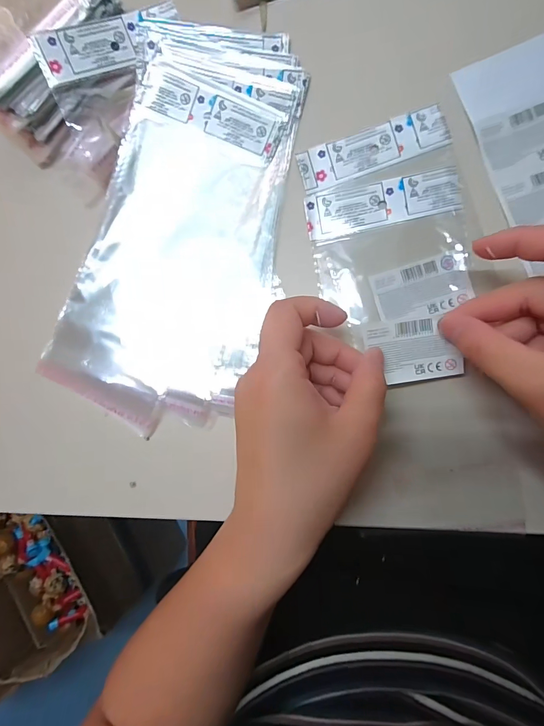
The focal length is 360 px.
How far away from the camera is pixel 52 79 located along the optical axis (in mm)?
240

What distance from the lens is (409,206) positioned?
23.7 cm

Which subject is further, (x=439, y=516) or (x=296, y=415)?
(x=439, y=516)

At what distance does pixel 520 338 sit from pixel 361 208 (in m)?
0.126

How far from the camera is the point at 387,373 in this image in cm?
22.1

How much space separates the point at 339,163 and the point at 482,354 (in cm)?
15.6

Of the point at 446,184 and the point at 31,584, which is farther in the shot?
the point at 31,584

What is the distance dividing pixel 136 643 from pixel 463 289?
1.041ft

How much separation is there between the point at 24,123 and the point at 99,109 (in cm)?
5.7

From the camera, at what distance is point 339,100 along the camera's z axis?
1.323 feet

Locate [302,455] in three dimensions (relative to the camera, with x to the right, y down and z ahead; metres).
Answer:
(0.014, 0.043, 0.169)

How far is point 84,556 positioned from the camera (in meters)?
0.729

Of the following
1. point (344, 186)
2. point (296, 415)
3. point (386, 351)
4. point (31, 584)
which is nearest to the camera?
point (296, 415)

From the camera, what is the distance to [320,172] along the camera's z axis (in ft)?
0.810

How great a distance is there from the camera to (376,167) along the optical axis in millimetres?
242

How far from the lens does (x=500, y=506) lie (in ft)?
0.739

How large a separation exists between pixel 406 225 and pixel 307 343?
108mm

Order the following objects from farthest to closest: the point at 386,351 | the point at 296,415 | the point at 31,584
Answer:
the point at 31,584
the point at 386,351
the point at 296,415

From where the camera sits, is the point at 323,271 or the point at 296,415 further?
the point at 323,271

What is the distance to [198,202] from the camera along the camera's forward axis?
255 millimetres

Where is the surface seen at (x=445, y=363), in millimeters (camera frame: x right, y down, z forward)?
(107, 0, 222)

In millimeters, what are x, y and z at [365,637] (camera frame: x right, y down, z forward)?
(80, 233, 306)

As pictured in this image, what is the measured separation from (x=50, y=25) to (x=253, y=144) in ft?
0.492
